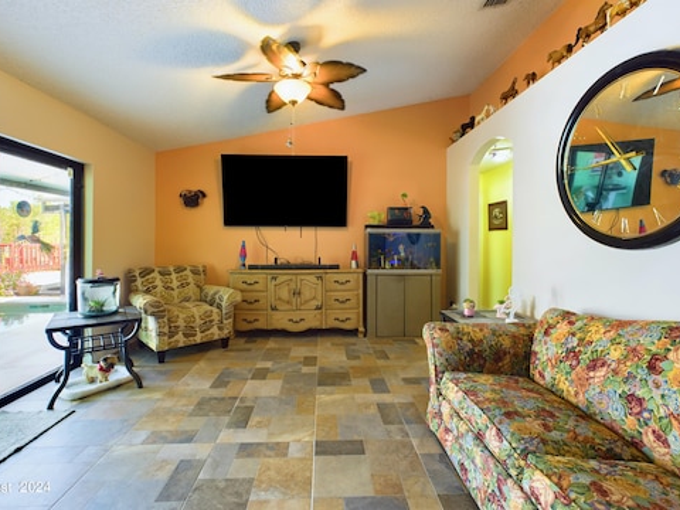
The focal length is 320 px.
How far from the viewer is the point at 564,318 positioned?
1782 millimetres

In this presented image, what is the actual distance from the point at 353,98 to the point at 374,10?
1534 mm

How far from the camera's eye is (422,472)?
5.42ft

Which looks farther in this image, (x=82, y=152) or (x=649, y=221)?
(x=82, y=152)

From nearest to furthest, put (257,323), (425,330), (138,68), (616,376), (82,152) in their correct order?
(616,376)
(425,330)
(138,68)
(82,152)
(257,323)

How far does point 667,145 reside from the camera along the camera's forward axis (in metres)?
1.47

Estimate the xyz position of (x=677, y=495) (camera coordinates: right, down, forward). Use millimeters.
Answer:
(982, 699, 958)

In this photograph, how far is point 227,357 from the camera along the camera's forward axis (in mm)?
3250

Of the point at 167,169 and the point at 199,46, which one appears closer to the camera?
the point at 199,46

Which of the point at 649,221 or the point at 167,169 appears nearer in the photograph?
the point at 649,221

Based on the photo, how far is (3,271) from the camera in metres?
2.34

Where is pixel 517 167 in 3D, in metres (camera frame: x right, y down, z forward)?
(1.41, -0.69, 2.59)

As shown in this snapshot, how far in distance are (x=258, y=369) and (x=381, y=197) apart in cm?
265

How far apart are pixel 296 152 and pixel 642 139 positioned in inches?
137

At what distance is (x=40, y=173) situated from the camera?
265 cm

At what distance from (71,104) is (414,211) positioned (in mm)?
3720

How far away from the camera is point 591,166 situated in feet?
6.02

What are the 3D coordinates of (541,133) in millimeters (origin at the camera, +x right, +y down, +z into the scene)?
(1411, -848, 2291)

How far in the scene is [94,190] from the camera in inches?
120

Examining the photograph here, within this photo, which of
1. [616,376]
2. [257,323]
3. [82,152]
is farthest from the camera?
[257,323]

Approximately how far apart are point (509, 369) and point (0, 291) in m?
3.50

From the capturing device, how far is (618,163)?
1.69 m

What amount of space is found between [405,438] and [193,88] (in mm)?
3151
